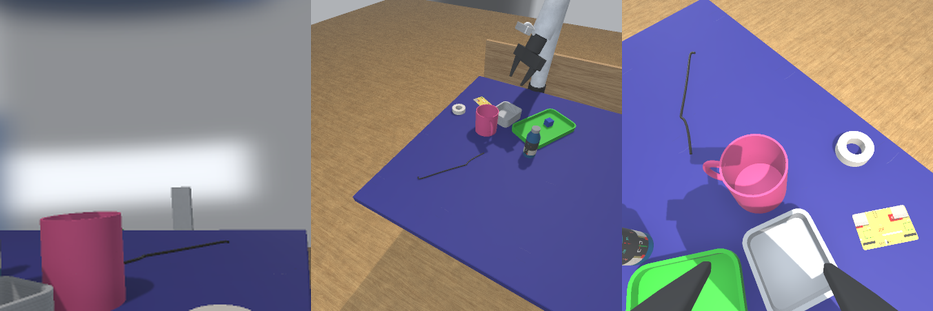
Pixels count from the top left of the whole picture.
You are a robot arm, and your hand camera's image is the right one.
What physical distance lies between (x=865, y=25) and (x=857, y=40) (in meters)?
0.18

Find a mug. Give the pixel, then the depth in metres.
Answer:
(753, 171), 0.389 metres

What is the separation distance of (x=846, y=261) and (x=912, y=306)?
0.320 ft

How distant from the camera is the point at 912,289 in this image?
313 millimetres

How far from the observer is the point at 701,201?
0.37 meters

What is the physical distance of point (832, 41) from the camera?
176.3cm

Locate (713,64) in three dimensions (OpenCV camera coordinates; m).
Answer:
(-0.147, -0.206, 0.512)

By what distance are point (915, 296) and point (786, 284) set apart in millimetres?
178

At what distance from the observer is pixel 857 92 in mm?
1540

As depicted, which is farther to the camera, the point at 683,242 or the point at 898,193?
the point at 898,193

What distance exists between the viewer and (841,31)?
180.8 cm

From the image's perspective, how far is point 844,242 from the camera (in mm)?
340

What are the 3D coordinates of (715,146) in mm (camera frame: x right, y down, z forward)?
(-118, -16, 417)

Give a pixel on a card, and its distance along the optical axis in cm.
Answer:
(884, 227), 34.9 cm

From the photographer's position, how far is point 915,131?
140.1 centimetres

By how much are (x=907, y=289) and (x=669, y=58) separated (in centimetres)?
63.5

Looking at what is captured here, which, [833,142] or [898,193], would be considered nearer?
[898,193]

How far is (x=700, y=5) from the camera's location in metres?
0.61

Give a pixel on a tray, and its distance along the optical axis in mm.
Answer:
[788, 263], 324 mm
